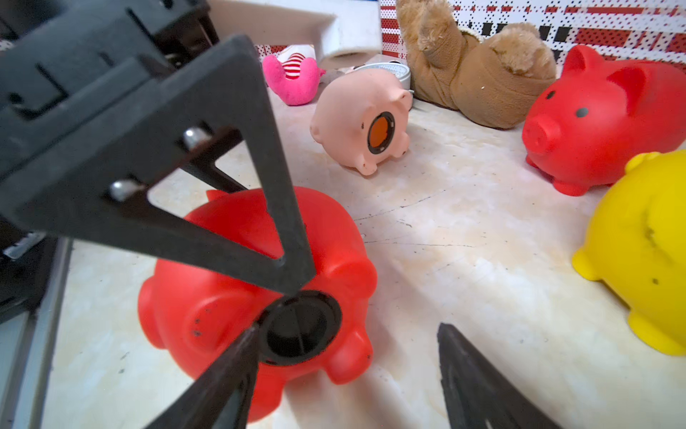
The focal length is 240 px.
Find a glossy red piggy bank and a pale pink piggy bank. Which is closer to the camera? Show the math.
Glossy red piggy bank: pixel (611, 113), depth ~ 19.2 cm
Pale pink piggy bank: pixel (358, 126), depth ~ 23.8 cm
Compare the depths: 19.2 < 23.8
Answer: glossy red piggy bank
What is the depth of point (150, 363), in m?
0.170
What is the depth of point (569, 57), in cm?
22.6
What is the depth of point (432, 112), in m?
0.409
